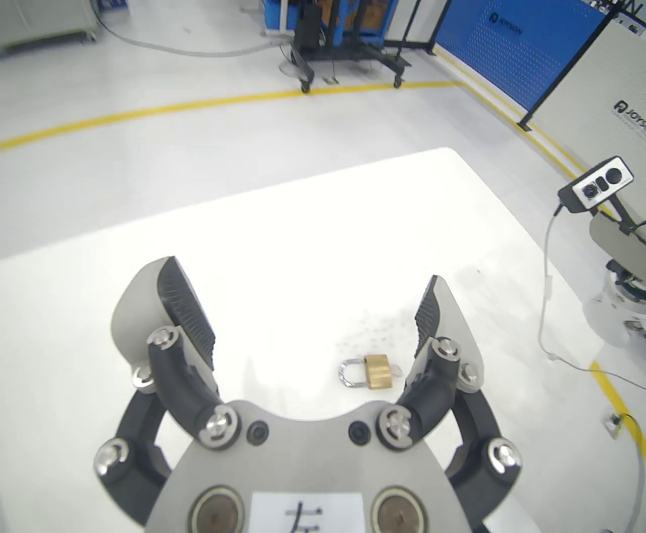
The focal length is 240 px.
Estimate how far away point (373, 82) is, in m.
2.108
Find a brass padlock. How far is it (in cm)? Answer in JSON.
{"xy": [380, 372], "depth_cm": 33.2}
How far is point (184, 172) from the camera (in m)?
1.271
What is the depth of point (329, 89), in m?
1.921
